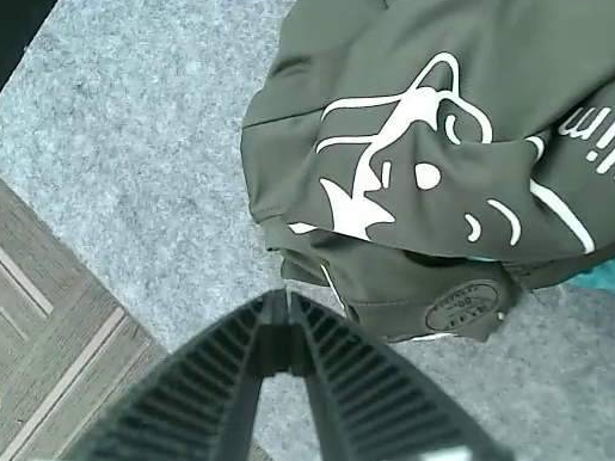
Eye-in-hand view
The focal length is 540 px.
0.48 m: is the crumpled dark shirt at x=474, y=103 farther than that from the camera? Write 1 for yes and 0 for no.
0
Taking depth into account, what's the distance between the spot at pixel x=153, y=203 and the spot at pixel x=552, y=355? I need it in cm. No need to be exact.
around 23 cm
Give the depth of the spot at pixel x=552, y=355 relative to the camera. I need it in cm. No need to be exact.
around 26 cm
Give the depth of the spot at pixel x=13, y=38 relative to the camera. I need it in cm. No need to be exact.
around 74 cm
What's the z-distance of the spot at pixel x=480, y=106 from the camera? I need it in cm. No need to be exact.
around 19 cm
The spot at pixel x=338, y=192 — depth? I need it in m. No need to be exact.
around 0.21 m
